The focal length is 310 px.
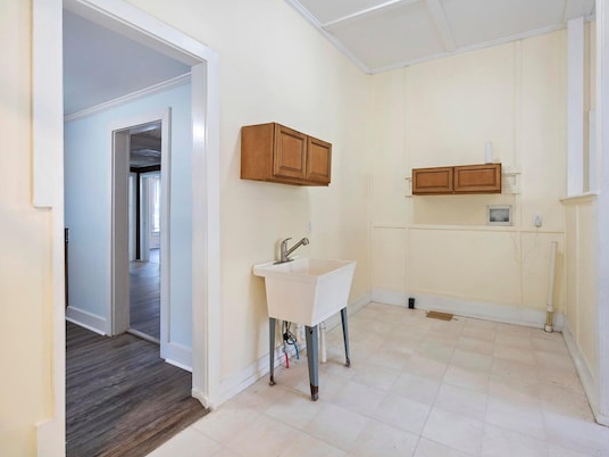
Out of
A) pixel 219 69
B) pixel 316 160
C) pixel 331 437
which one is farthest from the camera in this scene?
pixel 316 160

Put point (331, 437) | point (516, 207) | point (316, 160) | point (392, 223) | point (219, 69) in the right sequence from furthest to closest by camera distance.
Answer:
point (392, 223) → point (516, 207) → point (316, 160) → point (219, 69) → point (331, 437)

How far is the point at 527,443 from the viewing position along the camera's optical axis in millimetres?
1560

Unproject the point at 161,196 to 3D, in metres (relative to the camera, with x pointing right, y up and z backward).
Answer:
(-1.24, 0.29, -2.85)

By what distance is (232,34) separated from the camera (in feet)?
6.99

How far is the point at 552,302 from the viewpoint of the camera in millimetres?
2993

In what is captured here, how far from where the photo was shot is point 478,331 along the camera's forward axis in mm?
3045

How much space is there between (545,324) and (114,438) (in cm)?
373

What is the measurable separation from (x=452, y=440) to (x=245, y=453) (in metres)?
1.10

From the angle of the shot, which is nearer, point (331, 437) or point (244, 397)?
point (331, 437)

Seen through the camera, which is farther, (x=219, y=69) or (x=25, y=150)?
(x=219, y=69)

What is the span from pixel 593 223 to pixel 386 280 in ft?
7.91

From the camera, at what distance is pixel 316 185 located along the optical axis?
8.80 ft

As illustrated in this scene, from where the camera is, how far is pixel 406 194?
384 cm

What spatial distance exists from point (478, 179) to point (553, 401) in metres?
2.08

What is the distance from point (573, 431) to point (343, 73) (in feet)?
11.8

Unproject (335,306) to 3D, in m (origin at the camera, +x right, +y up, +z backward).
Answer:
(0.24, -0.57, -2.27)

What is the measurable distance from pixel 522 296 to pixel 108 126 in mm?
4699

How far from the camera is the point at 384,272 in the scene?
13.2 feet

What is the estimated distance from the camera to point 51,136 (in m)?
1.36

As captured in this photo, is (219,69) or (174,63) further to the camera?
(174,63)

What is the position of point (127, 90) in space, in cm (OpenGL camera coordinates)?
(-163, 129, -304)

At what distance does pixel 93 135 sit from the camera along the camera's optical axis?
3538mm
